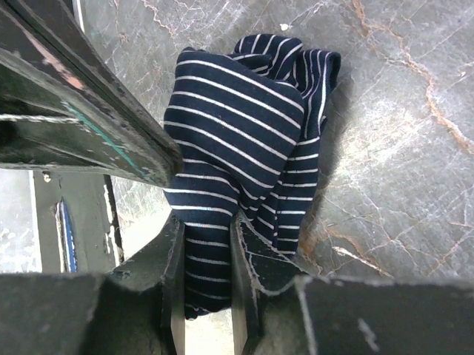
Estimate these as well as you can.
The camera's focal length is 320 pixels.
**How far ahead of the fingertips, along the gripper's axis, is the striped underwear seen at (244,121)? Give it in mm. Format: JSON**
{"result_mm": 11}

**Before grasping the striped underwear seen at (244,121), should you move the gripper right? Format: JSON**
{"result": true}

